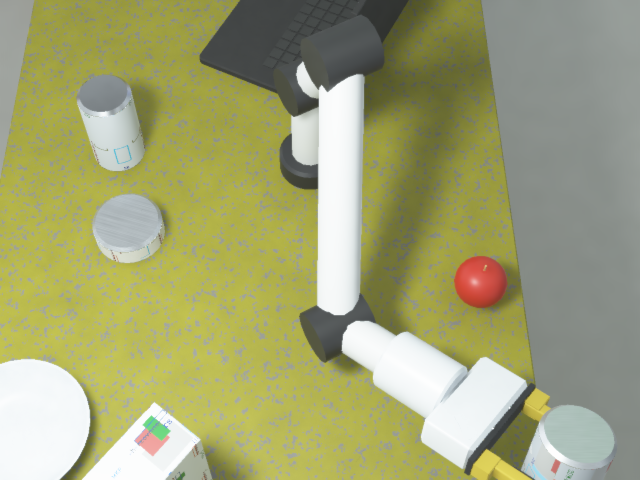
I need the actual distance from the can at (111, 122) to the spot at (351, 287), not the on-screen one. (in cm) Use a full sentence. The straight-line distance between the can at (111, 122) and the spot at (351, 287) is 37.0 cm.
what's the real distance the spot at (489, 327) to the spot at (355, 387)
(in cm) Use a full sentence. The spot at (489, 327) and the spot at (355, 387) are 17.8 cm apart.
What's nearer the camera in this picture, the spot at (164, 434) or the spot at (252, 210)? Use a full sentence. Of the spot at (164, 434) and the spot at (252, 210), the shallower in depth is the spot at (164, 434).
